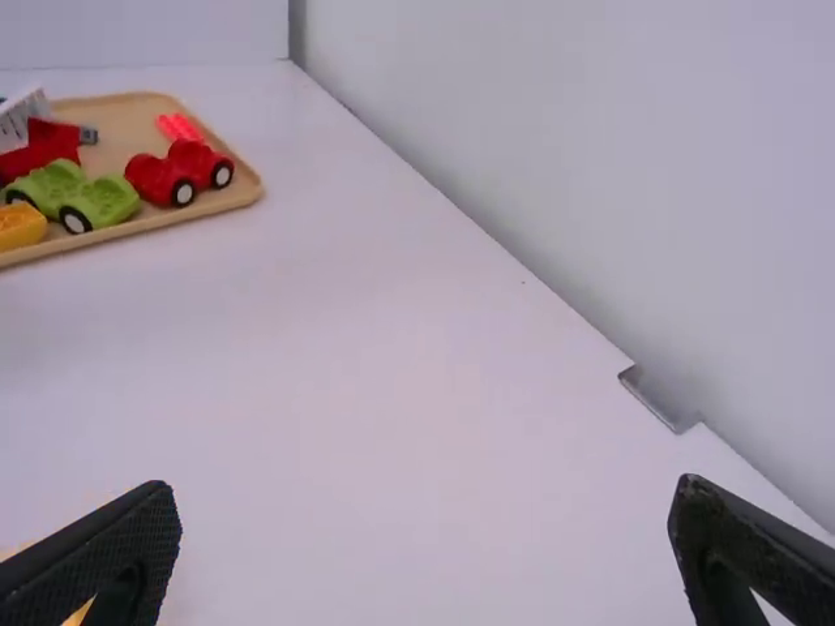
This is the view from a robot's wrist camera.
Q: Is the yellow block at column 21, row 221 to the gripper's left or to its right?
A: Left
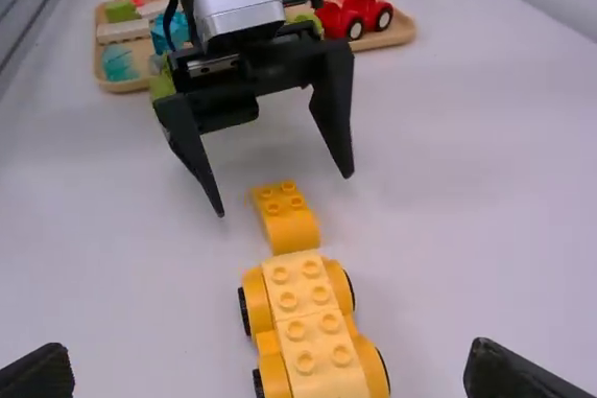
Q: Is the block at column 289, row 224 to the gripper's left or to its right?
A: Right
